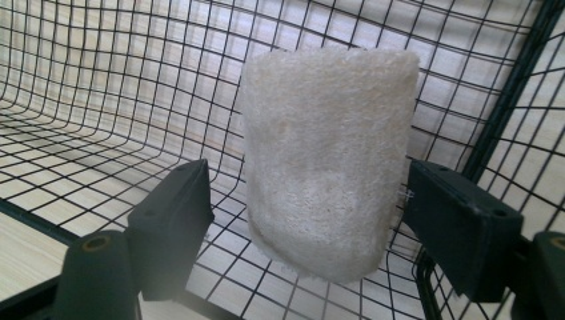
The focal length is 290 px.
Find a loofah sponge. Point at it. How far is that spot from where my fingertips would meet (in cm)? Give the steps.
Where the fingertips would meet: pixel (304, 176), depth ≈ 11.2 cm
Loofah sponge: pixel (327, 102), depth ≈ 8.3 cm
Ahead = object depth - fingertip depth = 8.3 - 11.2 = -2.9 cm
Right of the fingertips ≈ 0.4 cm
Down from the fingertips ≈ -2.3 cm
Distance = √(ahead² + right² + down²) = √((-2.9)² + 0.4² + (-2.3)²) = 3.7 cm
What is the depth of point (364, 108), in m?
0.09
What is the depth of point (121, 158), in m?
0.19
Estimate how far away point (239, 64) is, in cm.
15.8
